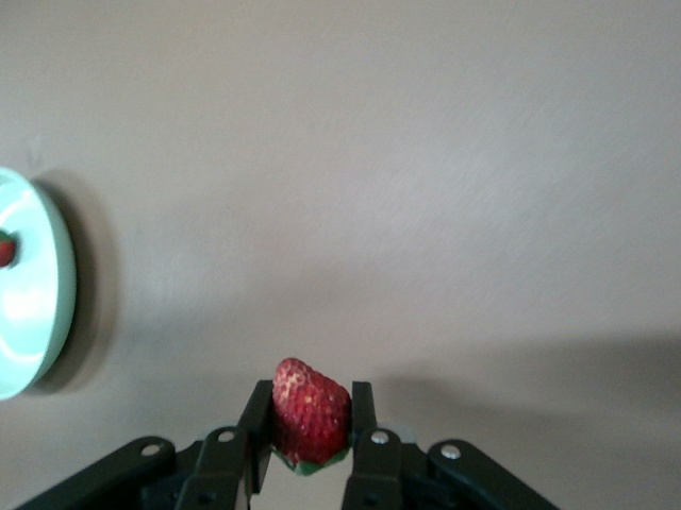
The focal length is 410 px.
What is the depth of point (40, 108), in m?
0.371
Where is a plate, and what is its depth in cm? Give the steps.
Location: (30, 287)
Edges: (38, 187), (38, 379)
Apparent size = 379 − 187 = 192 px
Real size ≈ 15.5 cm
Depth = focal length × real size / apparent size = 410 × 15.5 / 192 = 33.1 cm
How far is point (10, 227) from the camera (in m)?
0.370
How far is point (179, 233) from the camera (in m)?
0.288
